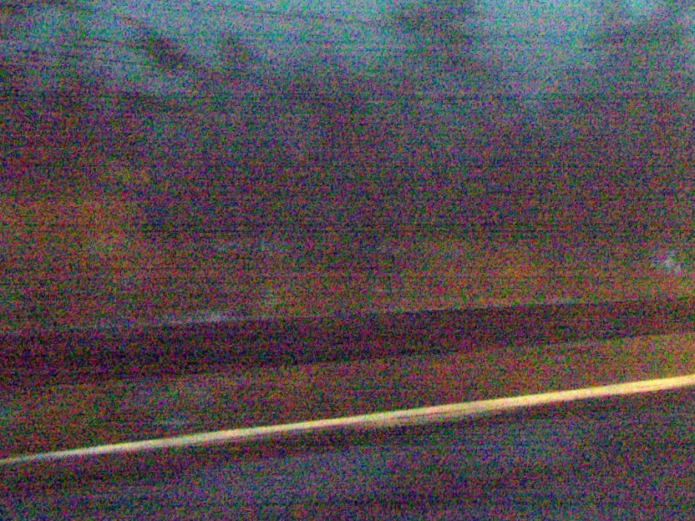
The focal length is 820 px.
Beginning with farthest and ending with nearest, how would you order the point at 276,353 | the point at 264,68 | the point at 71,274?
1. the point at 264,68
2. the point at 71,274
3. the point at 276,353

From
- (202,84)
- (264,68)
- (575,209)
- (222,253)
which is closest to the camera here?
(222,253)

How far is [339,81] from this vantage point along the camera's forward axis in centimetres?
3002

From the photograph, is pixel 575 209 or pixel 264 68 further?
pixel 264 68

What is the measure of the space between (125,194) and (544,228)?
50.2 feet

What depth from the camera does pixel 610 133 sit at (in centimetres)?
4476

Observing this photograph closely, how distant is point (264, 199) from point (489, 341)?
49379 millimetres

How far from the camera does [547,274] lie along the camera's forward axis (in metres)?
27.2

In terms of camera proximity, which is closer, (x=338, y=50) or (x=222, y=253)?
(x=222, y=253)

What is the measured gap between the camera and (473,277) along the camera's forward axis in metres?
23.0

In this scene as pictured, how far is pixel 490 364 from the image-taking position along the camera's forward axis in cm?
2169

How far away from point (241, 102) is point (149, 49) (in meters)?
28.5

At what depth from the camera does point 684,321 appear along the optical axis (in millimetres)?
6945

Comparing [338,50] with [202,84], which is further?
[338,50]

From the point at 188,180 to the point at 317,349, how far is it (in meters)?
47.7

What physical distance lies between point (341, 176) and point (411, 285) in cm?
1420

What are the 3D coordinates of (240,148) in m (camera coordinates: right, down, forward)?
(-7.43, -7.69, 59.27)

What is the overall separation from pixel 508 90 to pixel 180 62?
13757mm

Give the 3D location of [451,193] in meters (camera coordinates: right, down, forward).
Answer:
(3.84, -2.37, 29.80)

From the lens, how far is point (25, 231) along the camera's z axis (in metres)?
18.0

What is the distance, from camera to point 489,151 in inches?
1167

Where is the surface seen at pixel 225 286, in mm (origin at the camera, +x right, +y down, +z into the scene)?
(-2822, 578, 20103)

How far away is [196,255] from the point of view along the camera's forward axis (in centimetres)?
1900
